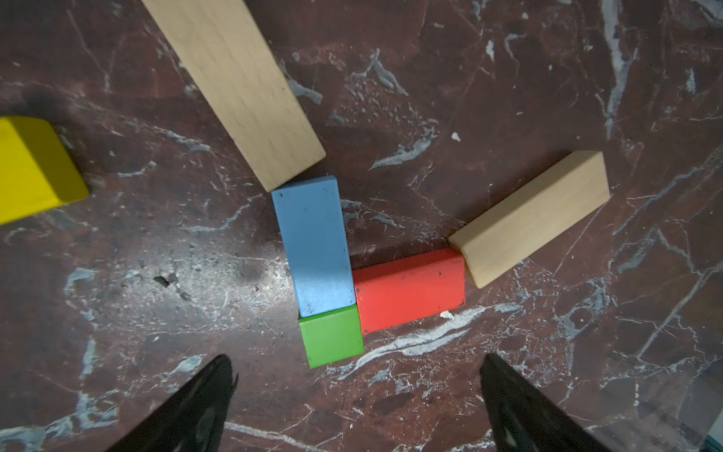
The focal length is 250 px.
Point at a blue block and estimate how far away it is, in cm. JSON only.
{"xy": [307, 203], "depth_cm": 11.1}
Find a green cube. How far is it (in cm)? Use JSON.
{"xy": [330, 330], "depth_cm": 13.0}
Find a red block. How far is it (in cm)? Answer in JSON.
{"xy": [408, 289], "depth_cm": 13.4}
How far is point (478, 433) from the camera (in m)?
0.20
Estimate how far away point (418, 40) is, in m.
0.12
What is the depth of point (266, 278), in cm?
13.2
